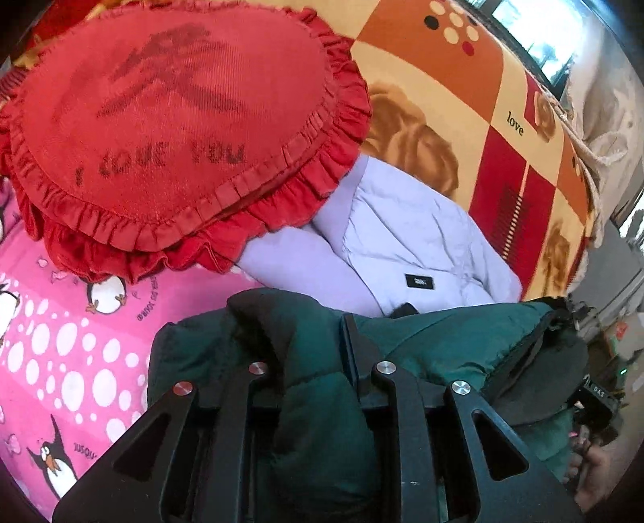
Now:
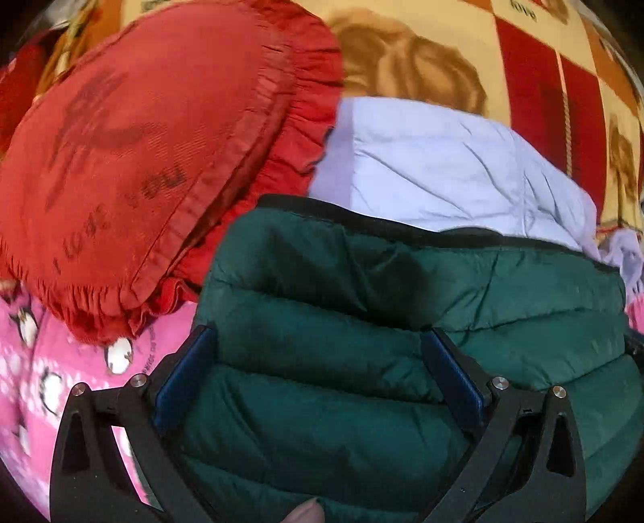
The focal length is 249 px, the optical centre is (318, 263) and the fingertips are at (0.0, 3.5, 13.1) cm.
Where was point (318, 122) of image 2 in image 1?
[339, 164]
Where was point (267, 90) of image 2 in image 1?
[317, 124]
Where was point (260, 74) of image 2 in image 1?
[316, 109]
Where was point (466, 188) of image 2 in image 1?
[425, 245]
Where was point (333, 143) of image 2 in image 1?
[344, 184]
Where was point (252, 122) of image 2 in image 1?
[300, 144]
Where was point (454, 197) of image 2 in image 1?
[416, 250]
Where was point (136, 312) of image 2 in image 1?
[149, 256]
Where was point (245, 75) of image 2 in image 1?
[307, 104]
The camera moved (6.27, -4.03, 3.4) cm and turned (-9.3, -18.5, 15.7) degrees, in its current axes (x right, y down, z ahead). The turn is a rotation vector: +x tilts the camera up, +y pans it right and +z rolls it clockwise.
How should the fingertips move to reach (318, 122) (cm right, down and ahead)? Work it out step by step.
Match in image 1: (339, 164)
Lens distortion: large, but it mostly cancels out here
With the camera's turn undone = (339, 164) rotated by (9.3, 18.5, -15.7) degrees = (391, 90)
Parallax in x = 391 - 318 = 73 px
Pixels from centre = 391 - 318 = 73 px
Depth = (focal length × move right - pixels from centre × move ahead) / parallax = (249 × 6.27 - 73 × 3.4) / 73 = (1561.23 - 248.2) / 73 = 1313.03 / 73 = 18.0 cm
Right of the camera ≈ 0.0 cm
Down from the camera ≈ -11.5 cm
From the fingertips = (right, down, depth) - fingertips = (0.0, -11.5, 18.0) - (0.0, 3.5, 13.1) = (0.0, -15.0, 4.9) cm
Would closing now pinch that exact spot? no
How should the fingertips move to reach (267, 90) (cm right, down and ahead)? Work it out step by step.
Match in image 1: (317, 124)
Lens distortion: large, but it mostly cancels out here
With the camera's turn undone = (317, 124) rotated by (9.3, 18.5, -15.7) degrees = (353, 55)
Parallax in x = 353 - 267 = 86 px
Pixels from centre = 353 - 318 = 35 px
Depth = (focal length × move right - pixels from centre × move ahead) / parallax = (249 × 6.27 - 35 × 3.4) / 86 = (1561.23 - 119) / 86 = 1442.23 / 86 = 16.8 cm
Right of the camera ≈ -4.3 cm
Down from the camera ≈ -14.5 cm
From the fingertips = (right, down, depth) - fingertips = (-4.3, -14.5, 16.8) - (0.0, 3.5, 13.1) = (-4.3, -18.0, 3.7) cm
Would closing now pinch that exact spot? no
